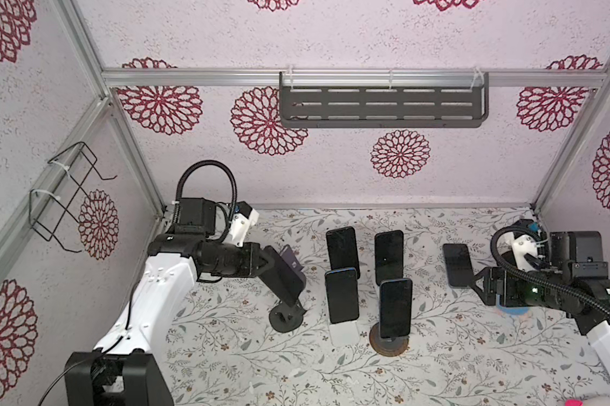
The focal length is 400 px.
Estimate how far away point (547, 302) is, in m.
0.61
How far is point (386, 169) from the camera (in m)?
1.19
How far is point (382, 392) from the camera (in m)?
0.88
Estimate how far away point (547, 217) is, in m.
1.27
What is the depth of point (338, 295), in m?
0.90
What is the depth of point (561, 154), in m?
1.12
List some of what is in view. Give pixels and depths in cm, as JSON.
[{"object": "front middle blue phone", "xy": [342, 285], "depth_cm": 88.0}, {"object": "white front middle stand", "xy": [345, 334], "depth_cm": 95.8}]
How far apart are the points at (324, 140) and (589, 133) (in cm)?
69.5
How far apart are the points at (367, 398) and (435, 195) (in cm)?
68.1
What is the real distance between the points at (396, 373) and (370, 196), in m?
0.57
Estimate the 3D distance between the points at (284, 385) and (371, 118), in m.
0.65
